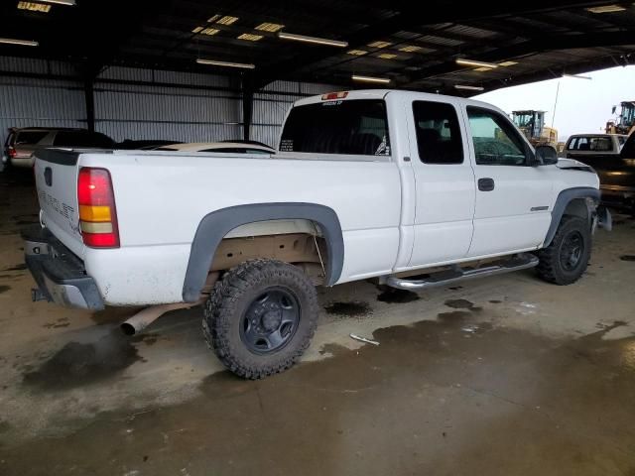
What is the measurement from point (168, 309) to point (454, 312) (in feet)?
8.81

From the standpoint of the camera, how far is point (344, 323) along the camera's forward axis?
415 centimetres

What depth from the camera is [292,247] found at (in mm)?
3492

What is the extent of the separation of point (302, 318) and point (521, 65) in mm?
23531

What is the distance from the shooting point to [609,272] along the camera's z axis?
606 cm

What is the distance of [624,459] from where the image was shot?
94.0 inches

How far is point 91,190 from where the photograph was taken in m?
2.39

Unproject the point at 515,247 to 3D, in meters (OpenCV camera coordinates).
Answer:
(1.94, 0.09, 4.56)

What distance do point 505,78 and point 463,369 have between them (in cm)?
2630

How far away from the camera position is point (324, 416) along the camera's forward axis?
2727 mm

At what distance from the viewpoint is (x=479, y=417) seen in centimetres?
274

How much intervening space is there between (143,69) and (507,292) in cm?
2024

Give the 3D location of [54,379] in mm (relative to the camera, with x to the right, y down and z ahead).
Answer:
(-1771, 951, 3127)

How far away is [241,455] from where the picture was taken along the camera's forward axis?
238 centimetres

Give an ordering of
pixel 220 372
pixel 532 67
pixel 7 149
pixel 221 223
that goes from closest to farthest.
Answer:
pixel 221 223 < pixel 220 372 < pixel 7 149 < pixel 532 67

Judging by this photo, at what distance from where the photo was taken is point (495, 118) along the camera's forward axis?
4.34 m

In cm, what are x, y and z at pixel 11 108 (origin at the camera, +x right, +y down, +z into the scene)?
(-1260, -533, 1914)

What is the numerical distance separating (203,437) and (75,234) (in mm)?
1381

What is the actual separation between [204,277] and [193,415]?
81 centimetres

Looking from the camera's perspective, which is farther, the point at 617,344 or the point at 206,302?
the point at 617,344

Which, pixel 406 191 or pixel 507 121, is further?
pixel 507 121

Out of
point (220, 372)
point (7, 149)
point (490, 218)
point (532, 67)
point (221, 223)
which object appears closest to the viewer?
point (221, 223)
